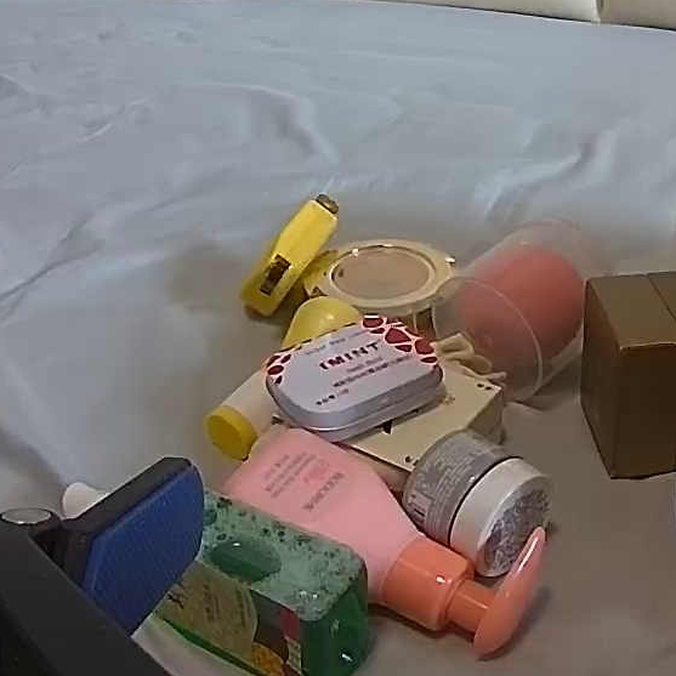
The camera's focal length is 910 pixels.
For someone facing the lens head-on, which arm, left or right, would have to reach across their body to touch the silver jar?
Right.
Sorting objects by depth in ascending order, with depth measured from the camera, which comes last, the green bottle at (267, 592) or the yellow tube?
The yellow tube.
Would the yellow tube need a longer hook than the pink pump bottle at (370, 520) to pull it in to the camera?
Yes.
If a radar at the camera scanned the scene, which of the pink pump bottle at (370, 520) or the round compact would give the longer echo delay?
The round compact.
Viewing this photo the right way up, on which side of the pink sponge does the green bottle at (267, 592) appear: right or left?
Left.
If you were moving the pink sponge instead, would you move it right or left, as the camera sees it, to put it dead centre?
Left.
